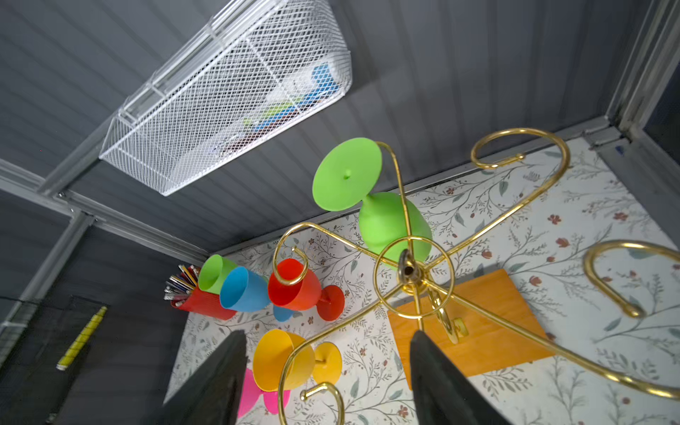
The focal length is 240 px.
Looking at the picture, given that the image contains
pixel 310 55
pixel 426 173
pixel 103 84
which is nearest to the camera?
pixel 310 55

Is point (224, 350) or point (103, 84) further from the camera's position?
point (103, 84)

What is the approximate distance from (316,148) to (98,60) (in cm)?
38.1

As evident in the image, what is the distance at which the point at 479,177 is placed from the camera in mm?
505

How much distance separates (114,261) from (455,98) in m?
0.972

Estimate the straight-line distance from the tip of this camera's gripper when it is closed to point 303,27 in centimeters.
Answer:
26.6

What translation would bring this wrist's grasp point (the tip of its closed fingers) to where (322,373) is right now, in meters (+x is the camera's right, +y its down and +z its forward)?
(-0.009, 0.268, 0.393)

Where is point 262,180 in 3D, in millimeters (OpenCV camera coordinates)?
(-166, -65, 611)

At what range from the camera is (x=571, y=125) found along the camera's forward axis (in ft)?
1.563

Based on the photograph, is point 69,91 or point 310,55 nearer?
point 310,55

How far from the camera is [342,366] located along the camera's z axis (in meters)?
0.476

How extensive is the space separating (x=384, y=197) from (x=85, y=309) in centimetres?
76.1

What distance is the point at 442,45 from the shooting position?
362mm

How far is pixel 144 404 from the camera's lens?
0.679 m

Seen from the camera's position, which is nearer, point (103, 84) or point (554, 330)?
point (554, 330)

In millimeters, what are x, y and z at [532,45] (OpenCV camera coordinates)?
(312, -230, 361)

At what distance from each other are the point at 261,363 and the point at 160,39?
1.650 ft

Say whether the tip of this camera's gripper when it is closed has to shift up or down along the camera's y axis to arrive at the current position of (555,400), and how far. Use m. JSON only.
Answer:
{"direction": "down", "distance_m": 0.190}

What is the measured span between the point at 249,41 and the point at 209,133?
16.5cm

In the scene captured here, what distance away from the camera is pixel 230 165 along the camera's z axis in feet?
1.874

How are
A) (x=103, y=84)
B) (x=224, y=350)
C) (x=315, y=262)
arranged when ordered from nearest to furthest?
(x=224, y=350) < (x=103, y=84) < (x=315, y=262)

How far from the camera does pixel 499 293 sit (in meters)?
0.382

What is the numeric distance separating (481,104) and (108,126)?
70.3 cm

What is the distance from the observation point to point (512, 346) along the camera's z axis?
1.133 feet

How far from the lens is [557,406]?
1.026ft

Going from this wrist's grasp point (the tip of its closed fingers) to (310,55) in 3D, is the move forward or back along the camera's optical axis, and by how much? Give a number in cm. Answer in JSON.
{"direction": "forward", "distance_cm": 16.5}

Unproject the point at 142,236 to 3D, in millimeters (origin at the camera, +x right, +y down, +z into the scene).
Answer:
(-600, 89, 775)
